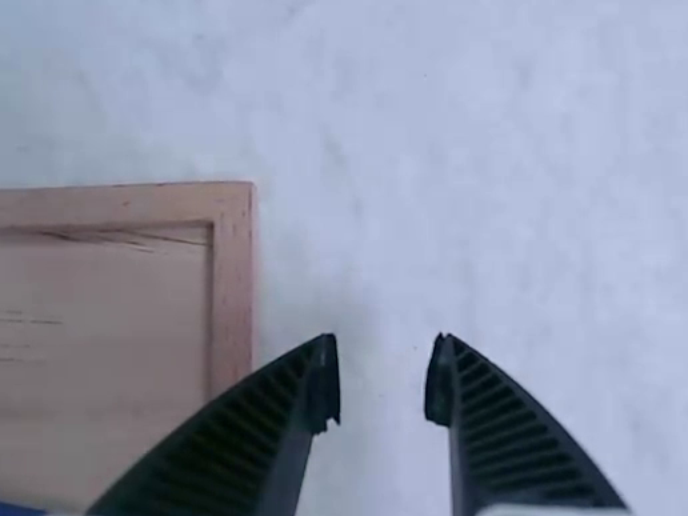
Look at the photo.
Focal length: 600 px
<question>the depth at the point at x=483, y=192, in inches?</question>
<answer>Approximately 6.0 inches.</answer>
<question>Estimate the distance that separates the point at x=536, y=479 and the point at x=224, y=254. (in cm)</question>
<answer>Approximately 9.1 centimetres.</answer>
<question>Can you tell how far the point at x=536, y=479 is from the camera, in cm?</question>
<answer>Approximately 8.6 centimetres.</answer>
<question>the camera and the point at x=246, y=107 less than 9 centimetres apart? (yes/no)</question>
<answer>No.</answer>
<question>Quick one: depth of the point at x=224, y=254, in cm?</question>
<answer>Approximately 14.8 centimetres.</answer>
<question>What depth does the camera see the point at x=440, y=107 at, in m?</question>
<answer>Approximately 0.155 metres.</answer>
